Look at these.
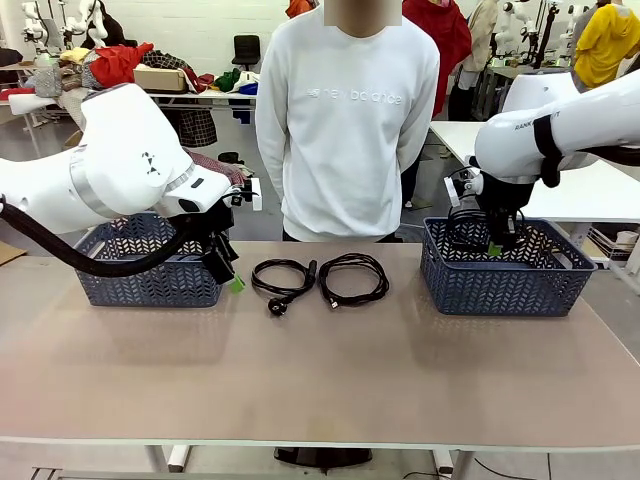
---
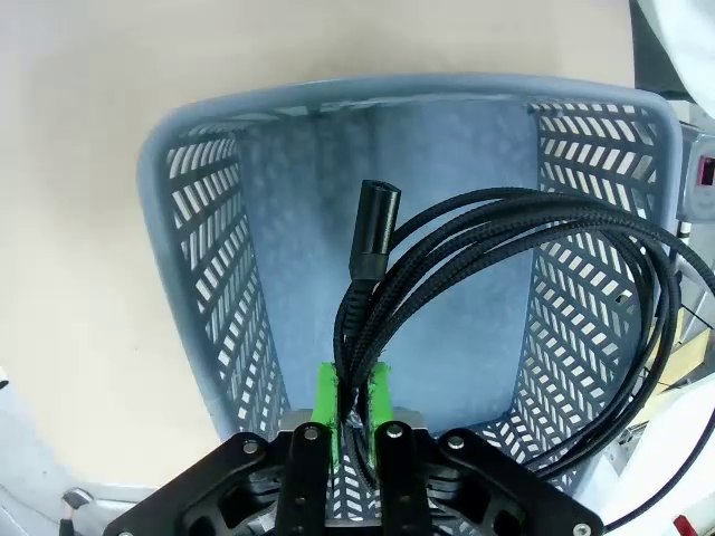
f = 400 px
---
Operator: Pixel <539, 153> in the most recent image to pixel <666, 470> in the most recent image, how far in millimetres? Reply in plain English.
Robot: Roughly 651 millimetres.
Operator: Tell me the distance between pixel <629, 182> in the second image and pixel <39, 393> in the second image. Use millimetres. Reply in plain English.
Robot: approx 497 millimetres
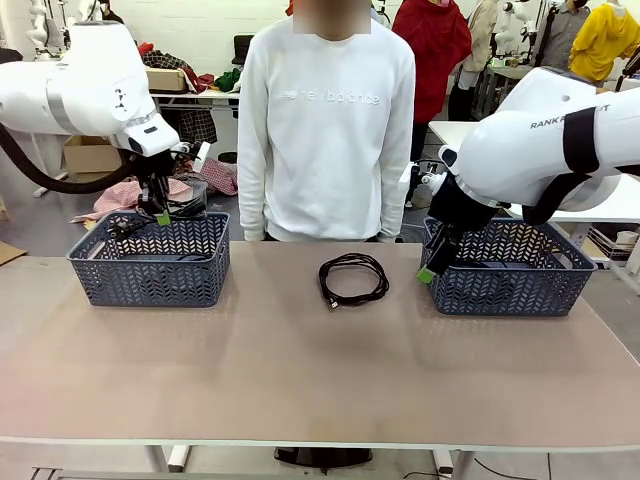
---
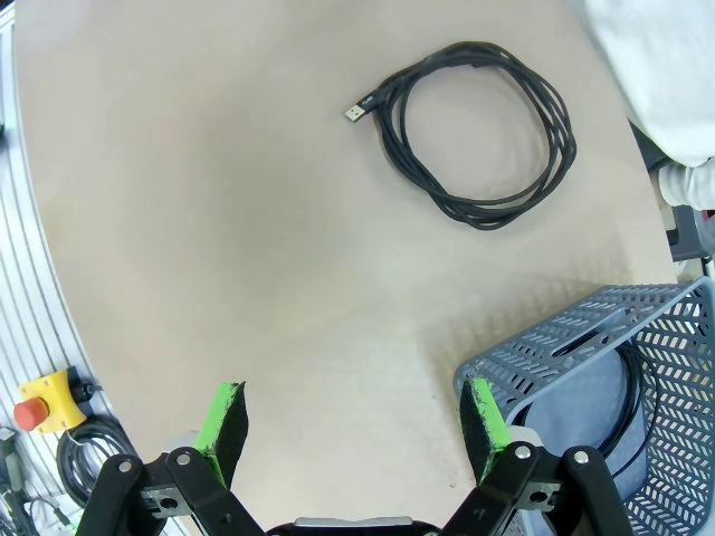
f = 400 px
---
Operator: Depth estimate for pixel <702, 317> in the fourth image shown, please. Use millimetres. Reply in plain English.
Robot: About 247 millimetres.
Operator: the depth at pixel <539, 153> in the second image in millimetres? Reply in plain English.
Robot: Its depth is about 249 millimetres.
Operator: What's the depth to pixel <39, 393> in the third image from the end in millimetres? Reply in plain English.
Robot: Roughly 300 millimetres.
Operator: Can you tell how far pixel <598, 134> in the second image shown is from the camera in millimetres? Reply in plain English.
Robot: Looks like 183 millimetres.
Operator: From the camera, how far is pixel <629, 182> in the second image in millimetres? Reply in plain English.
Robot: Looks like 169 millimetres.
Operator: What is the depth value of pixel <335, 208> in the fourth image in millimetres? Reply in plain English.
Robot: Roughly 326 millimetres from the viewpoint.
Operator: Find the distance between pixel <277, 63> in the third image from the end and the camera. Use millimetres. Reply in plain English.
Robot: It's 218 millimetres away.
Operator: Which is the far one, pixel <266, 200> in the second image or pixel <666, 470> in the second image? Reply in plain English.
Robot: Pixel <666, 470> in the second image is further.
